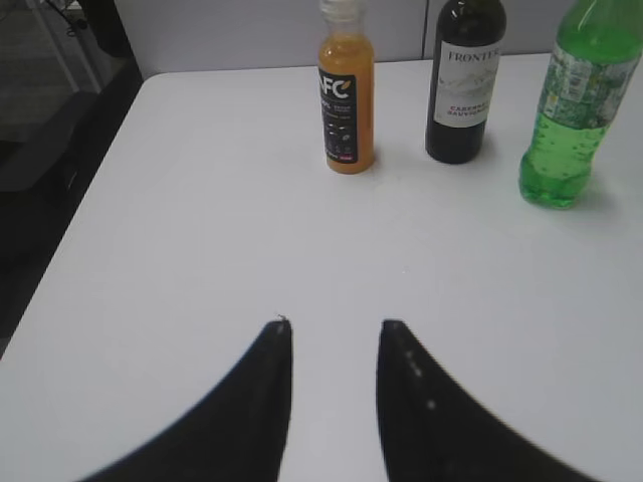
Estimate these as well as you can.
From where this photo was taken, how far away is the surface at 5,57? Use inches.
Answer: Looking through the camera, the surface at 5,57 is about 95.0 in away.
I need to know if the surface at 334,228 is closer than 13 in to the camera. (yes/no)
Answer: no
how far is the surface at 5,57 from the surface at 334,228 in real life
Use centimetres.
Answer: The distance separating the surface at 334,228 and the surface at 5,57 is roughly 261.8 cm.
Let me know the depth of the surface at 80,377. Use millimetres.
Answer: The camera sees the surface at 80,377 at a depth of 382 mm.
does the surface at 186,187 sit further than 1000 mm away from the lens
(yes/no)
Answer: no
